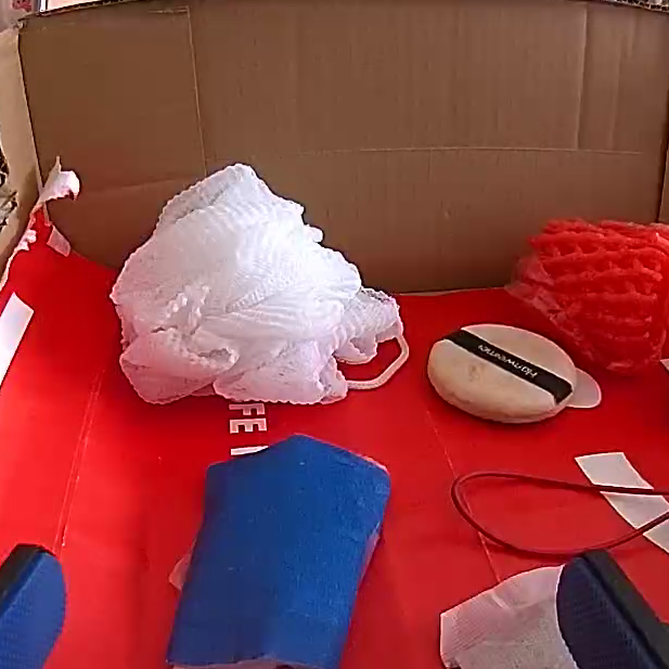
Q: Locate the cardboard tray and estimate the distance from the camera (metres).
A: (401, 115), 0.255 m
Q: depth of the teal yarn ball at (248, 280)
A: I can't spot any teal yarn ball.
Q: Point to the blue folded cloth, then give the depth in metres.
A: (282, 560), 0.159 m
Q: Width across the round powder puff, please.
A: Somewhere near 0.053 m.
